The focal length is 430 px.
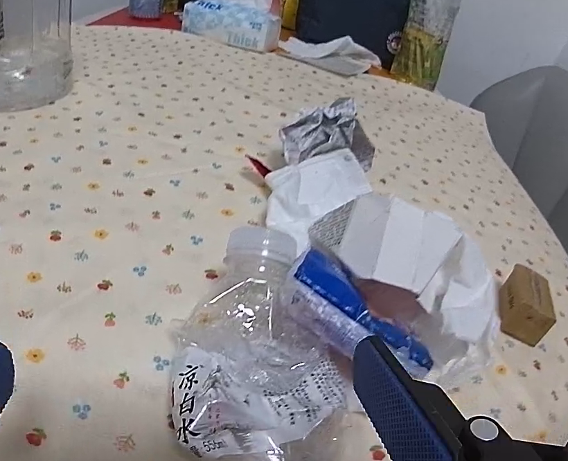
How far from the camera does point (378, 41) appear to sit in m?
0.716

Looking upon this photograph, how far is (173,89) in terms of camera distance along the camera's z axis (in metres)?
0.417

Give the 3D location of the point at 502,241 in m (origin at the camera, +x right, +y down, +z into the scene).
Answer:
(0.197, 0.011, 0.344)

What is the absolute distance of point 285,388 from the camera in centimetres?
15.9

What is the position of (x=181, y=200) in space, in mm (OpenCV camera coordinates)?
(-66, -19, 268)

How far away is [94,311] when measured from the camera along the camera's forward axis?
0.181 metres

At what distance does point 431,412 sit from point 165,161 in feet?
0.867

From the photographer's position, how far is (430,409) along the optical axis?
0.084m

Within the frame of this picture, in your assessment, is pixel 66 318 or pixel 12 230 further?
pixel 12 230

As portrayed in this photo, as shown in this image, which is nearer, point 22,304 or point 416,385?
point 416,385

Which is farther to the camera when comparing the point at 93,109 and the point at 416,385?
the point at 93,109

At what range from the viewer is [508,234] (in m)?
0.358

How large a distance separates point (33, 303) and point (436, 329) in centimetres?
18.7

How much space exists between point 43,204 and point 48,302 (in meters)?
0.080

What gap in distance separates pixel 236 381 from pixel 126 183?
0.566ft

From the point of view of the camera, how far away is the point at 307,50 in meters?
0.678

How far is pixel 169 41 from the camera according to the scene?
56.4 centimetres

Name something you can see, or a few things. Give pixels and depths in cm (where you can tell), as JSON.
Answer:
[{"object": "small brown cardboard box", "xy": [526, 303], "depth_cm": 23.7}, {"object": "blue tissue pack", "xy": [347, 305], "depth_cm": 17.0}, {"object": "crushed clear water bottle", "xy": [250, 369]}, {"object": "tissue box", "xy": [231, 22], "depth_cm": 57.5}, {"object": "crumpled silver wrapper", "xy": [327, 125], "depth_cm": 29.8}]
